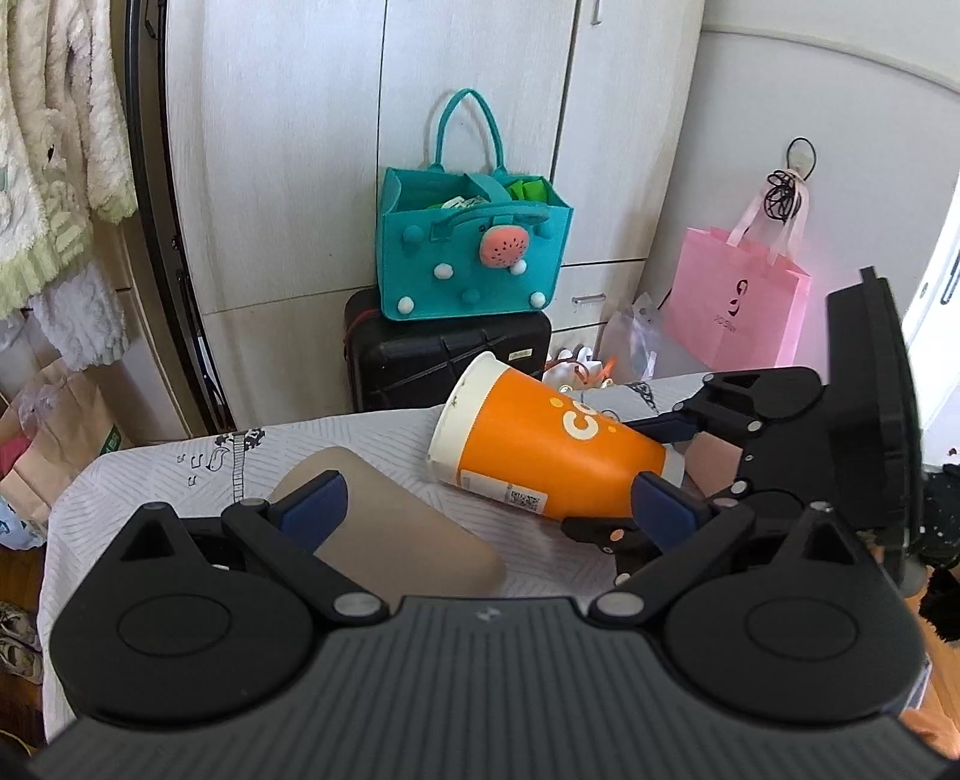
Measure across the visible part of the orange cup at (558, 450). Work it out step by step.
Actual size: about 6.5 cm
Endpoints: (528, 509), (583, 404)
Size in the image = sqrt((583 - 528)^2 + (509 - 404)^2) = 119 px
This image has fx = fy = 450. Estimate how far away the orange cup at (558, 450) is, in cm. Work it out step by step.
Depth = focal length * actual size / size in the image = 450 * 6.5 / 119 = 24.6 cm
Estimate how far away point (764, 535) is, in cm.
8.0
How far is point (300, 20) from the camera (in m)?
0.46
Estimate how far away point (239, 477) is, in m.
0.25
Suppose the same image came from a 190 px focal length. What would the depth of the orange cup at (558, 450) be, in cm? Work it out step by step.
Depth = focal length * actual size / size in the image = 190 * 6.5 / 119 = 10.4 cm
